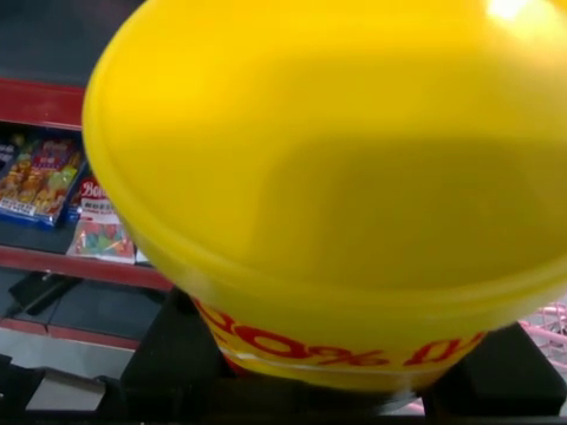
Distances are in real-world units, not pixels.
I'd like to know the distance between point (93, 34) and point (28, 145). Around 54.1 cm.
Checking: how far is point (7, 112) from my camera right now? Around 36.5 cm.
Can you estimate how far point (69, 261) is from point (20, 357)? Around 56.1 cm.
